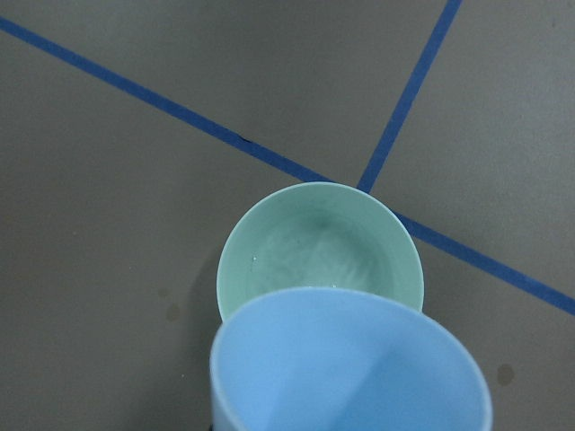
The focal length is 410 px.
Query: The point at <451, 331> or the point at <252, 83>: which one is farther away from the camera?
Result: The point at <252, 83>
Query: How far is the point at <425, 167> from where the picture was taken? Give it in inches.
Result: About 11.9 inches
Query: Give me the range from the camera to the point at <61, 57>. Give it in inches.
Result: About 13.9 inches
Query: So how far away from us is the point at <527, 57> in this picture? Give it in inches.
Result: About 12.4 inches
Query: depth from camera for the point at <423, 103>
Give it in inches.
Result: About 12.3 inches
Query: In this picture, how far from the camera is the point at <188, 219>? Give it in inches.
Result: About 12.2 inches
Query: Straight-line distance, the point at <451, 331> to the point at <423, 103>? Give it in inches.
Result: About 6.6 inches
